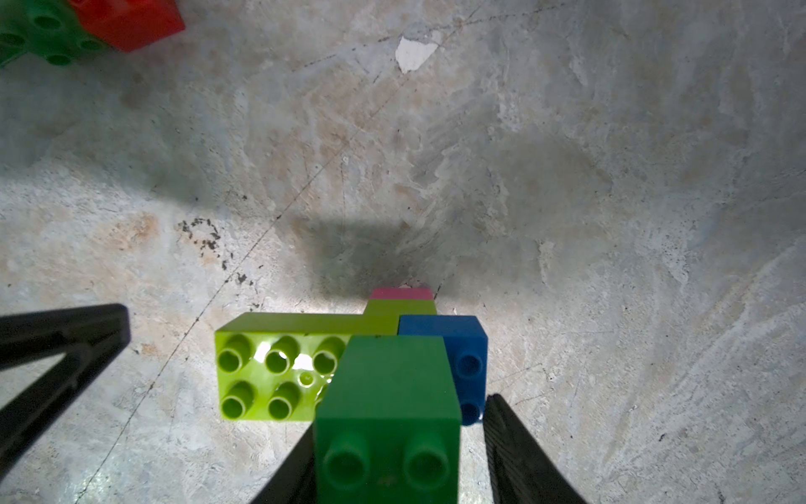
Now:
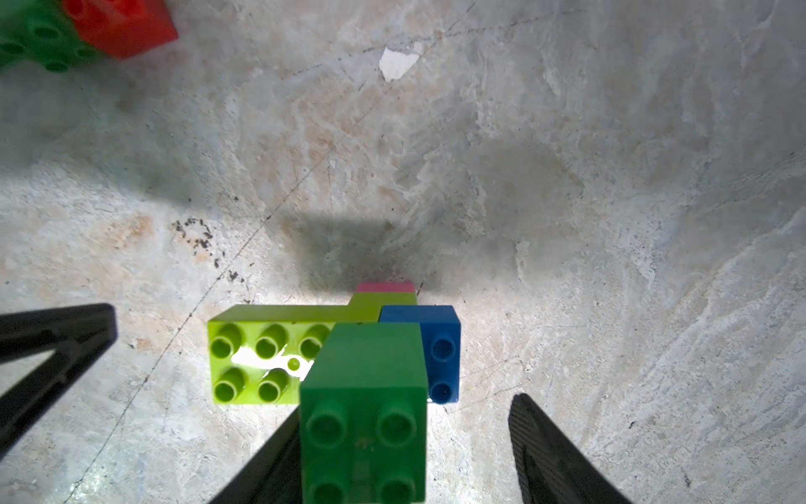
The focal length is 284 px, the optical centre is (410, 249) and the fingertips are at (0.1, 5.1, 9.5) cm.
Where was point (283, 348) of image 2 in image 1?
[294, 362]
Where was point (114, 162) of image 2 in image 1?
[118, 160]
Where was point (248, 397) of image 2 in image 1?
[257, 413]
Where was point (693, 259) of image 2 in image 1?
[729, 261]
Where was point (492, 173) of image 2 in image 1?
[514, 170]
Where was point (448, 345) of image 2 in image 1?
[475, 361]
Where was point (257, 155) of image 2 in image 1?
[267, 152]
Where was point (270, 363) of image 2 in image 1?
[280, 377]
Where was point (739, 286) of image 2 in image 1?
[779, 289]
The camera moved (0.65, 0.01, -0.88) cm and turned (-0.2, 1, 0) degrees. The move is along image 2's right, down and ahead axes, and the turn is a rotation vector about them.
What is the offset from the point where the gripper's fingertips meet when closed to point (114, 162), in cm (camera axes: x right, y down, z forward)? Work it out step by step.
Same point in image 1: (118, 160)
Lens distortion: small
With the camera's turn undone = (118, 160) rotated by (0.2, -1, 0) degrees = (107, 157)
Shift in x = 107 - 114 = -7 px, too small to triangulate
Depth by eye ≈ 14.6 cm
Right of the camera ≈ -15.3 cm
Down from the camera ≈ -4.2 cm
From the fingertips = (right, down, depth) - fingertips = (-15.3, -4.2, 14.6) - (0.1, 5.1, 9.5) = (-15.4, -9.3, 5.1) cm
Between the fingers? no
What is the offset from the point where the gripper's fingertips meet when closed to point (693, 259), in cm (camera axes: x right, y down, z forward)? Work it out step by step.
Same point in image 1: (729, 261)
Lens distortion: small
With the camera's turn undone = (729, 261) rotated by (0.2, -1, 0) degrees = (718, 260)
Shift in x = 718 - 693 = 25 px
Pixels from centre = 718 - 410 = 308 px
Depth = (focal length × move right - pixels from centre × move ahead) / shift = (284 × 0.65 - 308 × (-0.88)) / 25 = (184.6 - (-271.04)) / 25 = 455.64 / 25 = 18.2 cm
Right of the camera = (x - centre x) × depth / focal length = (693 - 410) × 18.2 / 284 = 18.1 cm
Down from the camera = (y - centre y) × depth / focal length = (259 - 249) × 18.2 / 284 = 0.6 cm
From the fingertips = (right, down, depth) - fingertips = (18.1, 0.6, 18.2) - (0.1, 5.1, 9.5) = (18.0, -4.5, 8.7) cm
Between the fingers? no
